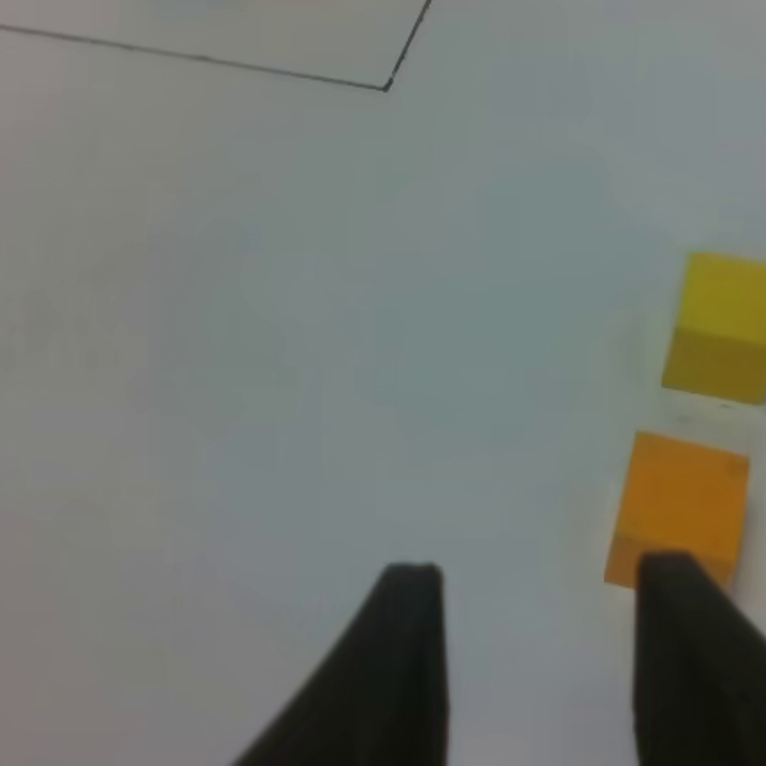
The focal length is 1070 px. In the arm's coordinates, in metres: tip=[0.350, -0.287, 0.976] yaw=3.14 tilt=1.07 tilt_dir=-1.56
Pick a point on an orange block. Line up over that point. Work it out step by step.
Orange block: pixel (681, 508)
Spot straight below the gripper: below the picture
Offset right in the picture ~ 0.057 m
Offset up in the picture ~ 0.132 m
Picture right, in the arm's axes = (cos(yaw), sin(yaw)) = (cos(3.14), sin(3.14)) = (-1.000, 0.002)
Picture up, in the arm's axes = (-sin(yaw), cos(yaw)) = (-0.002, -1.000)
Move = offset right * picture right + offset up * picture up = 0.057 * (-1.000, 0.002) + 0.132 * (-0.002, -1.000) = (-0.057, -0.132) m
Goal = tip + move = (0.350, -0.287) + (-0.057, -0.132) = (0.293, -0.419) m
Length of the move = sqrt((-0.057)**2 + (-0.132)**2) = 0.144 m
Lined up to begin with (within 0.02 m)? 0.144 >= 0.02, so no
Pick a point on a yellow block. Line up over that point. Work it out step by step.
Yellow block: pixel (731, 326)
Spot straight below the gripper: below the picture
Offset right in the picture ~ 0.085 m
Offset up in the picture ~ 0.208 m
Picture right, in the arm's axes = (cos(yaw), sin(yaw)) = (cos(3.14), sin(3.14)) = (-1.000, 0.002)
Picture up, in the arm's axes = (-sin(yaw), cos(yaw)) = (-0.002, -1.000)
Move = offset right * picture right + offset up * picture up = 0.085 * (-1.000, 0.002) + 0.208 * (-0.002, -1.000) = (-0.085, -0.208) m
Goal = tip + move = (0.350, -0.287) + (-0.085, -0.208) = (0.265, -0.495) m
Length of the move = sqrt((-0.085)**2 + (-0.208)**2) = 0.225 m
Lined up to begin with (within 0.02 m)? 0.225 >= 0.02, so no
